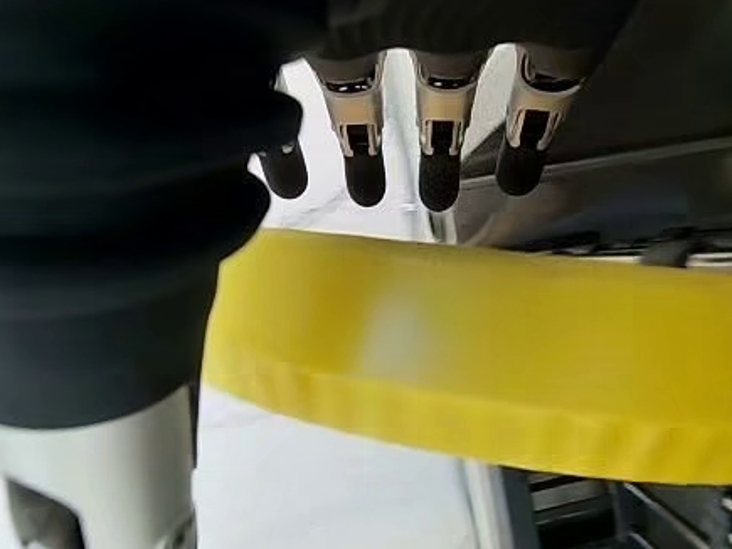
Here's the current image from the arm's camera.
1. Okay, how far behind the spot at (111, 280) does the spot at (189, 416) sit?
around 24 millimeters
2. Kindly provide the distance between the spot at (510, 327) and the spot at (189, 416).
around 64 millimeters
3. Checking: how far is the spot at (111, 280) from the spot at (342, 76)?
around 72 millimeters
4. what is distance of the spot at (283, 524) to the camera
around 580 millimeters
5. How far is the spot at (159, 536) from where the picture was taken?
around 82 millimeters
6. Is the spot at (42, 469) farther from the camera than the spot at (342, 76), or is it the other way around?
the spot at (342, 76)
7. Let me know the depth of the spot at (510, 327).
around 110 millimeters
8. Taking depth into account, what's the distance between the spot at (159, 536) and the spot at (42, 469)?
around 20 millimeters
